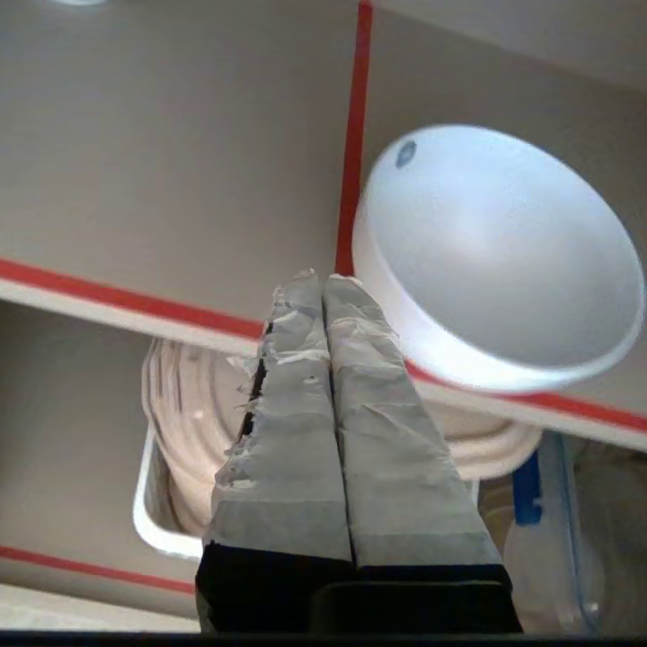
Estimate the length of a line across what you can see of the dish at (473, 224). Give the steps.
True size ≈ 11.8 cm
Opposite edges: (415, 131), (571, 382)
Size in pixels = √((571 - 415)² + (382 - 131)²) = 296 px
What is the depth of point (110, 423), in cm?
64.5
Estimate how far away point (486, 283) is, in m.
0.26
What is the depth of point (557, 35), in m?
0.39
